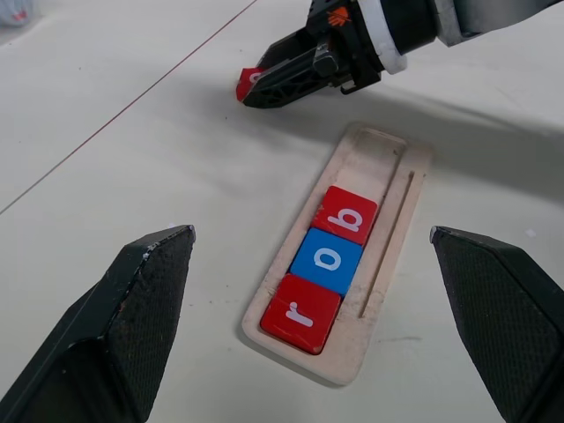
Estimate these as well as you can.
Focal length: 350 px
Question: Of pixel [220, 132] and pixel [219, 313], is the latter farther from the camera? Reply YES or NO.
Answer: NO

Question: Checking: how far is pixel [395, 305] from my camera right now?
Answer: 7 inches

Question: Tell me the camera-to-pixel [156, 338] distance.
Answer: 3 inches

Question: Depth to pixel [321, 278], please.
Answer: 7 inches

